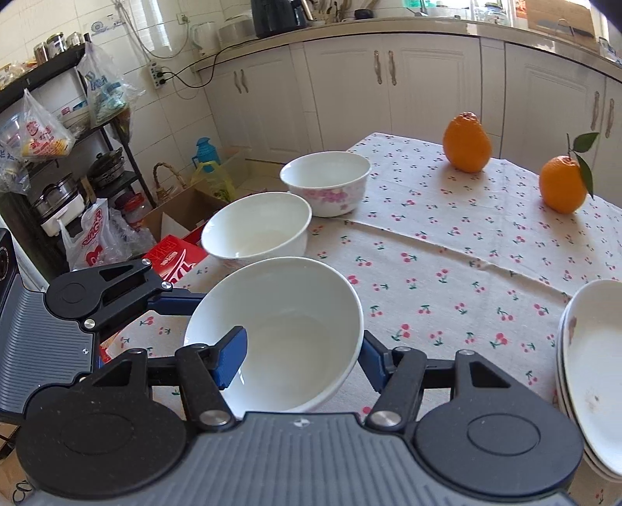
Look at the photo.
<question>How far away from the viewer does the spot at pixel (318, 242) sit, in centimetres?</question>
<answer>approx. 32.5 centimetres</answer>
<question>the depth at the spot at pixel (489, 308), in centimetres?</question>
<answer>approx. 21.8 centimetres</answer>
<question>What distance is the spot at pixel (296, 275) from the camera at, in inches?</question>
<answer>approx. 6.7 inches</answer>
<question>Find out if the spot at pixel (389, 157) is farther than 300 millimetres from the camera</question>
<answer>yes</answer>
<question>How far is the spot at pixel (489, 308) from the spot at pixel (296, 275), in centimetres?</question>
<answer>approx. 18.1 centimetres</answer>
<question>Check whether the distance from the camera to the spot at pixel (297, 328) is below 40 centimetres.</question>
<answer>yes</answer>
